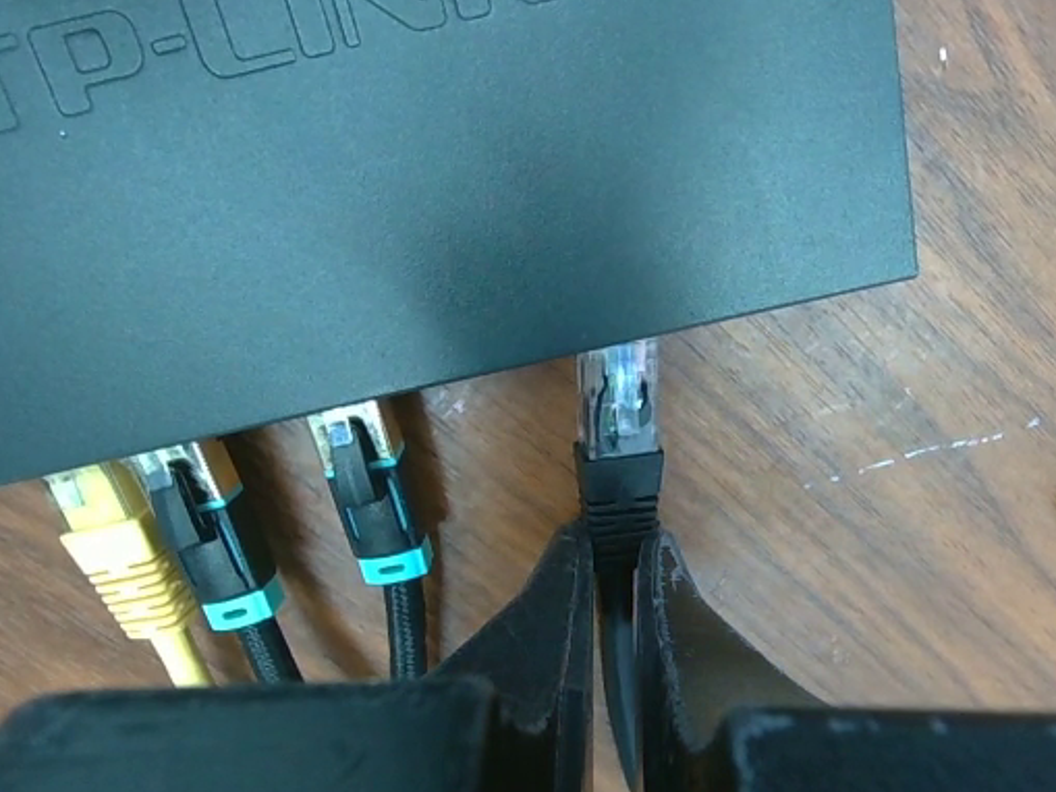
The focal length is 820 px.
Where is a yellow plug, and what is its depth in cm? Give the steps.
Pixel: (115, 544)
Endpoints: (100, 593), (173, 559)
Size in the image = √((173 - 100)² + (593 - 559)²) = 81 px
Physical size ≈ 1.3 cm
Distance from the camera = focal length · physical size / size in the image = 820 · 1.3 / 81 = 13.2 cm
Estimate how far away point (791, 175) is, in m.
0.11
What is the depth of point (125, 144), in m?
0.10
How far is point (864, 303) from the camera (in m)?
0.14
